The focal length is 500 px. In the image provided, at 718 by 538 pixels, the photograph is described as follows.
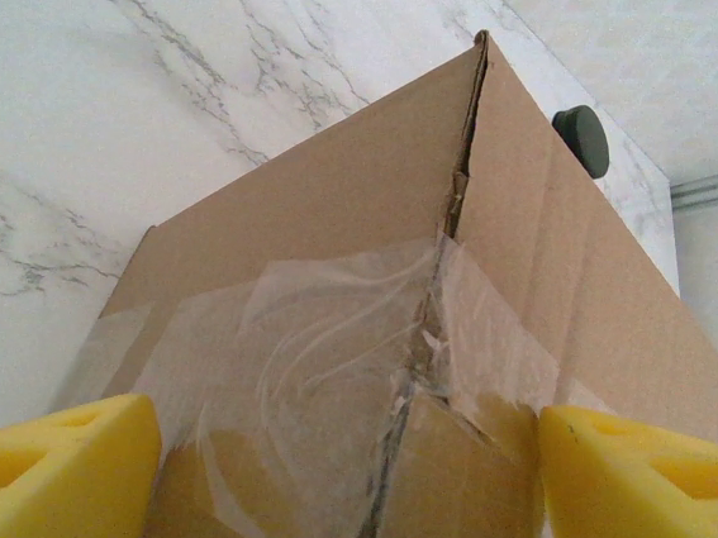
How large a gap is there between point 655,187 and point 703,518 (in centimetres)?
76.4

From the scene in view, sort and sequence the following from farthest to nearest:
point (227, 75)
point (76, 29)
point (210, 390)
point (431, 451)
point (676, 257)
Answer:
point (676, 257), point (227, 75), point (76, 29), point (210, 390), point (431, 451)

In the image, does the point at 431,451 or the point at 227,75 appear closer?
the point at 431,451

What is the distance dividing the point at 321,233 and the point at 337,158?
0.081 ft

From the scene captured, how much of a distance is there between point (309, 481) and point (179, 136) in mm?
192

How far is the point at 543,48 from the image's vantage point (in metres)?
0.52

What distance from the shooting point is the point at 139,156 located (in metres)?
0.21

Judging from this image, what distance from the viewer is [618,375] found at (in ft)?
0.38

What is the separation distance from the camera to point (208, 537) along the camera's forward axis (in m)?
0.08

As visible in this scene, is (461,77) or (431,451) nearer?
(431,451)

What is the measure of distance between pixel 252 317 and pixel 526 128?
0.239ft

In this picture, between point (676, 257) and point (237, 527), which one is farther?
point (676, 257)

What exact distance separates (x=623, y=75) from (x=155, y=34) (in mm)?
522

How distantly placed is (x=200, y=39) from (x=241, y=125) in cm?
4.5

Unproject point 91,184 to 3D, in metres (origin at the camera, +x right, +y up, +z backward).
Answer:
(-0.107, 0.034, -0.194)

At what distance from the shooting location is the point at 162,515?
0.09 meters

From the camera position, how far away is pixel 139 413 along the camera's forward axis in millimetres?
86

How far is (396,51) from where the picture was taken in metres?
0.35

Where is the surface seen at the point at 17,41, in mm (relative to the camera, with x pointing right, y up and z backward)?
(-131, 87, -183)

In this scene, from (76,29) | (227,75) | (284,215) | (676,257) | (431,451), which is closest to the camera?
(431,451)

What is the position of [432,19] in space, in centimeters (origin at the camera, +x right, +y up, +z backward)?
(5.6, 19.3, -38.4)

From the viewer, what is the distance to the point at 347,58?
0.31 metres

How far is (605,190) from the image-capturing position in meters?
0.58
